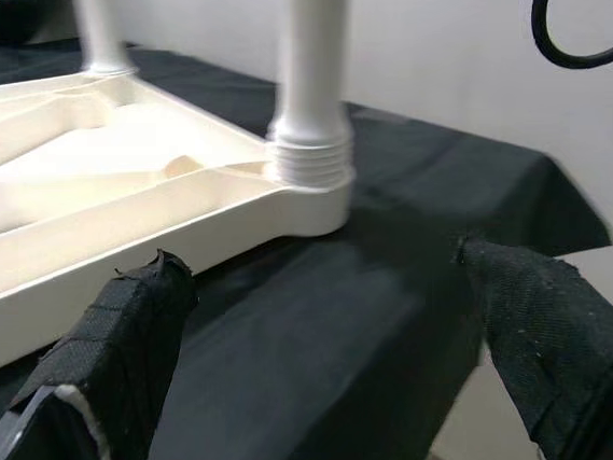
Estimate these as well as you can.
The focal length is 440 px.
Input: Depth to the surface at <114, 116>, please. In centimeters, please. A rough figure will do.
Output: 41 centimeters
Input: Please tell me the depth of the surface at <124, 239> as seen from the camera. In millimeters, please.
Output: 237 millimeters
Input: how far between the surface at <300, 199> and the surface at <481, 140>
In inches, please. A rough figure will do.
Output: 10 inches
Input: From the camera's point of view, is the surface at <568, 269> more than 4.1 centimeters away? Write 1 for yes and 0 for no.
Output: 1
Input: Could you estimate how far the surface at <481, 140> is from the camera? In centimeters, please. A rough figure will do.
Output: 43 centimeters
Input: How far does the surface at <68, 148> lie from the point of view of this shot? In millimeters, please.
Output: 351 millimeters
